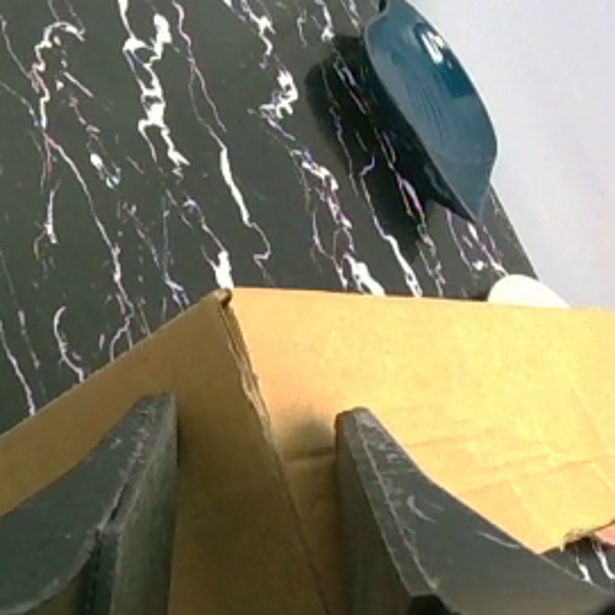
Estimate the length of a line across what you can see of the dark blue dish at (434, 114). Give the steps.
Actual span ≈ 16.6 cm
Edge pixels: (377, 13), (482, 205)
Span in pixels = sqrt((482 - 377)^2 + (205 - 13)^2) = 219 px
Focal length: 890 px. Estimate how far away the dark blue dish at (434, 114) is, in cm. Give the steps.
Distance from the camera = focal length * actual span / span in pixels = 890 * 16.6 / 219 = 67.5 cm
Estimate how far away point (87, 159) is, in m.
0.411
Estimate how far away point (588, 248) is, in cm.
77.6
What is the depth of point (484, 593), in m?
0.070
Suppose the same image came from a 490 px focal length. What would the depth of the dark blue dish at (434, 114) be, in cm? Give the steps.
Distance from the camera = focal length * actual span / span in pixels = 490 * 16.6 / 219 = 37.1 cm
